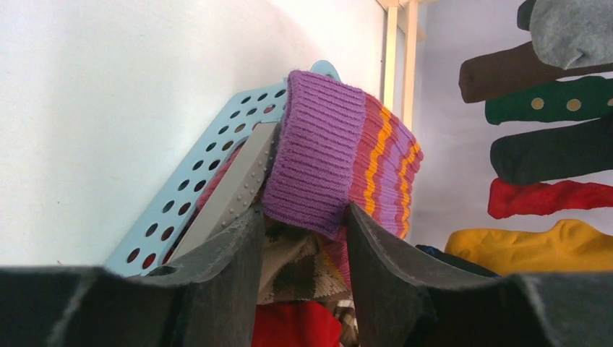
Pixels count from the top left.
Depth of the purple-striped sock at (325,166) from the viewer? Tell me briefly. 0.145 m, roughly.
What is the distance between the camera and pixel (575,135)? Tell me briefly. About 0.429 m from the camera.
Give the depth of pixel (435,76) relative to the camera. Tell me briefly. Depth: 0.672 m.
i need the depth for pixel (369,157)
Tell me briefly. Roughly 0.165 m.
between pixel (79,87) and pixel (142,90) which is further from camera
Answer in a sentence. My answer is pixel (142,90).
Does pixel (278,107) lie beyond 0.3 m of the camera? No
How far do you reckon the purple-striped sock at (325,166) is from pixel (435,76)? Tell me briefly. Straight line: 0.626 m.
